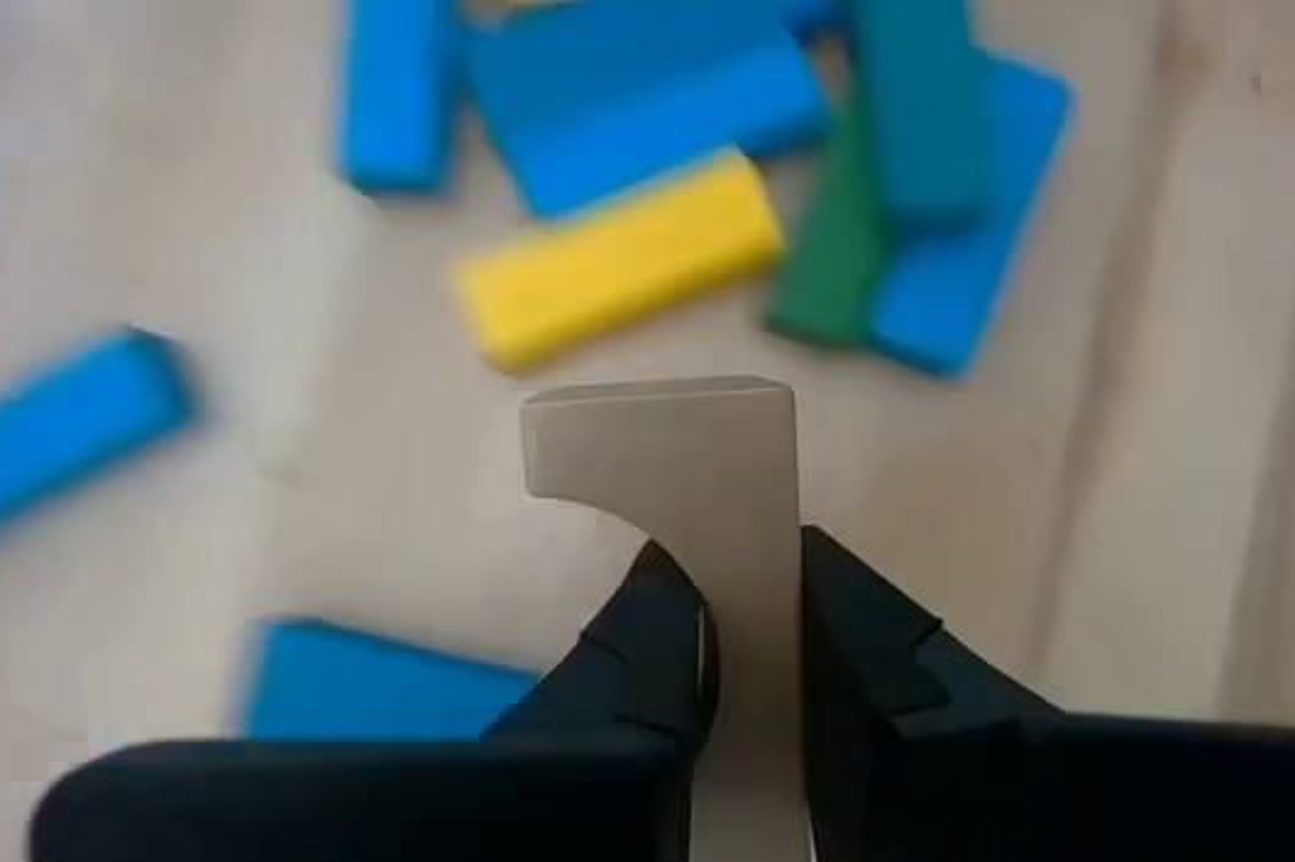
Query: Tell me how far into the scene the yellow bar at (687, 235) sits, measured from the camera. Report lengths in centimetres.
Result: I'd estimate 18.3 cm.
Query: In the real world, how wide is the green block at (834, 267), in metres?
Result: Around 0.019 m, I'd say.
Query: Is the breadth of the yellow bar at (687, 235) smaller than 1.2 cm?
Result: No
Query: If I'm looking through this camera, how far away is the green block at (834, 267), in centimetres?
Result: Approximately 18.2 cm.
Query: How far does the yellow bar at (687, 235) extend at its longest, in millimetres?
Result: Around 74 mm, longest side.
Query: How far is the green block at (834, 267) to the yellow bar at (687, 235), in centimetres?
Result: roughly 3.5 cm
